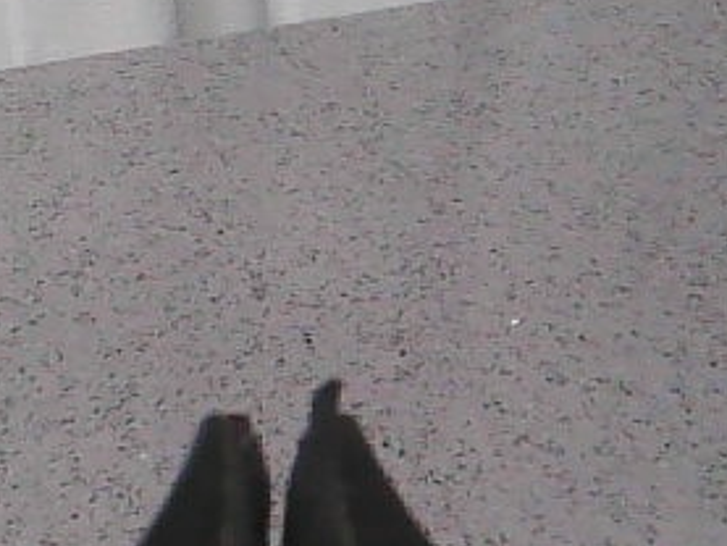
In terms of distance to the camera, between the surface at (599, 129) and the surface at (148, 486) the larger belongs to the surface at (599, 129).
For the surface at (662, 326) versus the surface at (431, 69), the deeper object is the surface at (431, 69).
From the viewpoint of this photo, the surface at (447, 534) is 35 cm away.
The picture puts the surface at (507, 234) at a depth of 44 cm.
